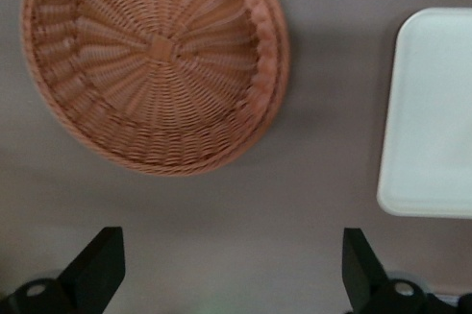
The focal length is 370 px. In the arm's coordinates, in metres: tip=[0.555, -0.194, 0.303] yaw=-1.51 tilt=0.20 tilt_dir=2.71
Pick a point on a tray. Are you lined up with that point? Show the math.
Tray: pixel (444, 118)
Spot straight below the gripper: (273, 84)
Error right in the image ≈ 0.204 m
Error up in the image ≈ -0.055 m
Image right, in the arm's axes = (cos(yaw), sin(yaw)) = (cos(-1.51), sin(-1.51)) = (0.061, -0.998)
Image up, in the arm's axes = (-sin(yaw), cos(yaw)) = (0.998, 0.061)
Move = error right × image right + error up × image up = 0.204 × (0.061, -0.998) + (-0.055) × (0.998, 0.061) = (-0.042, -0.207) m
Goal = tip + move = (0.555, -0.194) + (-0.042, -0.207) = (0.513, -0.401) m
Distance to move = √((-0.042)² + (-0.207)²) = 0.211 m
Lined up (within 0.02 m)? 0.211 ≥ 0.02, so no
